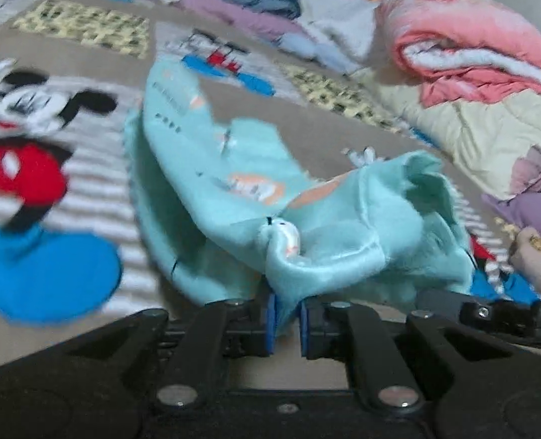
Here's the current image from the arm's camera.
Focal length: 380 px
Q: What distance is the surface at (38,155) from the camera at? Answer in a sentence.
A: That's 28.4 cm.
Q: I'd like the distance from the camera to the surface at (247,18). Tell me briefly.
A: Maybe 110.5 cm.
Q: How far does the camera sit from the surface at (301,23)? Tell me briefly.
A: About 121.8 cm from the camera.
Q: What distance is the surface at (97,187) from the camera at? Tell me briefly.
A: Somewhere near 29.2 cm.
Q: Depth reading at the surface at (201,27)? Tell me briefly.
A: 89.6 cm or so.
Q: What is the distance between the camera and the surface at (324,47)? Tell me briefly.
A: Roughly 109.8 cm.
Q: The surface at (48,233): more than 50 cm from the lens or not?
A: no
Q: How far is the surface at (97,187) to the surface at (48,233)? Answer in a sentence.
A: That's roughly 7.1 cm.
